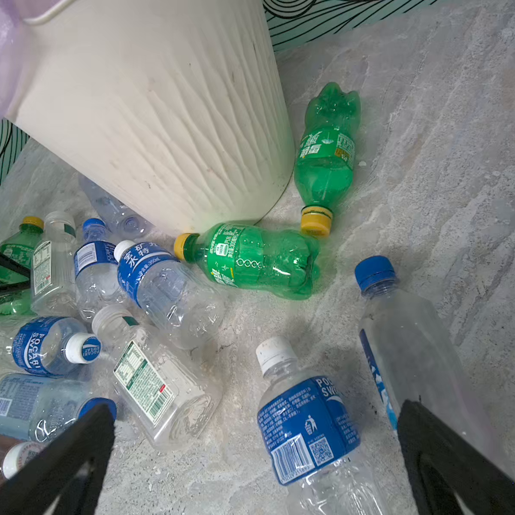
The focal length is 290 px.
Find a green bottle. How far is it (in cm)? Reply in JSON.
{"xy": [324, 170], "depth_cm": 28.6}
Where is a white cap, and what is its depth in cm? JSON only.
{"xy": [275, 351], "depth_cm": 23.4}
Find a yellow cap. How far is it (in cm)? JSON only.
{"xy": [315, 222], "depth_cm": 27.8}
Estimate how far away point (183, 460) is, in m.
0.269
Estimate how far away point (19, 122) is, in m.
0.206
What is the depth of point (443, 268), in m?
0.256
